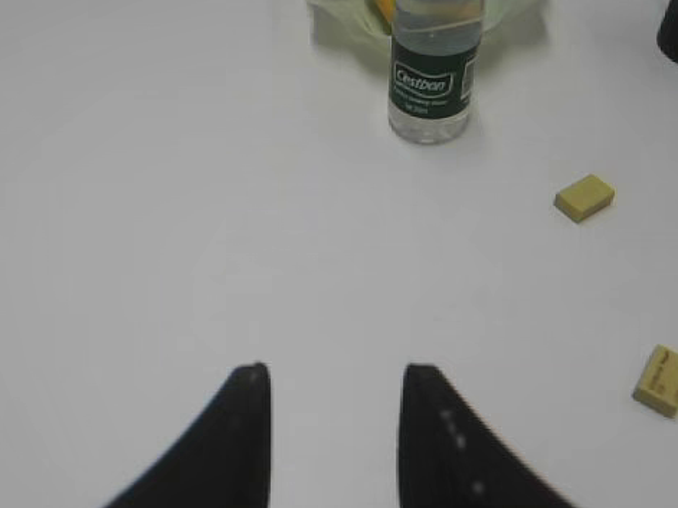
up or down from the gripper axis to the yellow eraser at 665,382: down
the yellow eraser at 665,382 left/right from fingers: right 6.9 in
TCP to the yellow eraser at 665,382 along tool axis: 8.4 in
